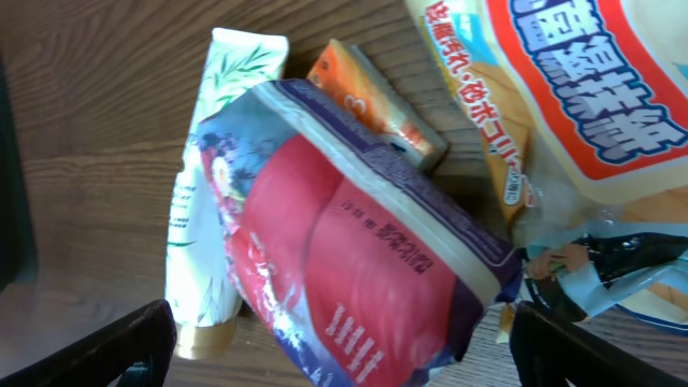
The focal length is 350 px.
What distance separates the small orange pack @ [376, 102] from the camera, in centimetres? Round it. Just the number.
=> 16
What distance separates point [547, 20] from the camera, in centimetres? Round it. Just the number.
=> 11
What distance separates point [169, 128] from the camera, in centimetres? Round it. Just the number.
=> 28
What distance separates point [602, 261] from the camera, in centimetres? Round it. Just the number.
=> 11
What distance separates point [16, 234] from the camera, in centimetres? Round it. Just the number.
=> 43
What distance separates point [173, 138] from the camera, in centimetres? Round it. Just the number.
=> 28
